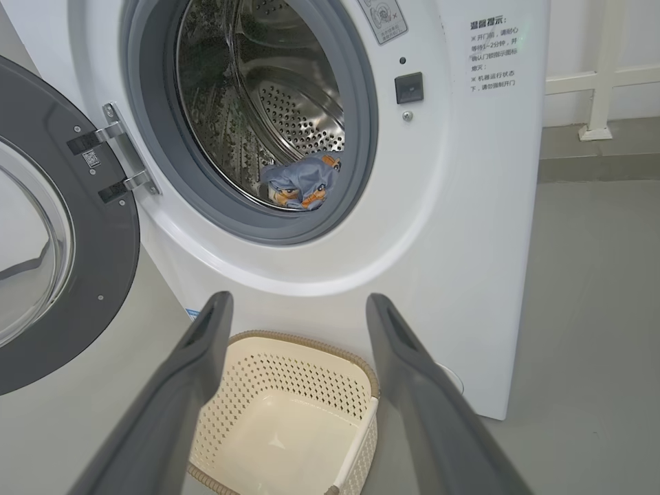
(1) Does the spot at pixel column 599, row 110 or the spot at pixel column 319, row 200 sit farther from the camera?
[A] the spot at pixel column 599, row 110 [B] the spot at pixel column 319, row 200
Solution: A
(2) Okay, the spot at pixel column 553, row 170 versus the spot at pixel column 219, row 31: which one's closer to the camera?
[A] the spot at pixel column 553, row 170 [B] the spot at pixel column 219, row 31
Solution: B
(3) What's the distance from my viewpoint to the spot at pixel column 73, row 138?
[A] 114.1cm [B] 55.3cm [C] 79.4cm [D] 38.5cm
Solution: D
(4) How far does the camera sit from the spot at pixel column 324, row 454?
[A] 102.1cm [B] 48.9cm [C] 11.2cm [D] 23.4cm
Solution: B
(5) Give the 3D distance separating the spot at pixel column 219, row 31 and the spot at pixel column 262, row 71.
[A] 1.4cm [B] 2.7cm [C] 10.1cm [D] 5.2cm
Solution: C
(6) what is distance of the spot at pixel column 262, row 71 to the camera
[A] 31.9cm [B] 63.0cm
Solution: B
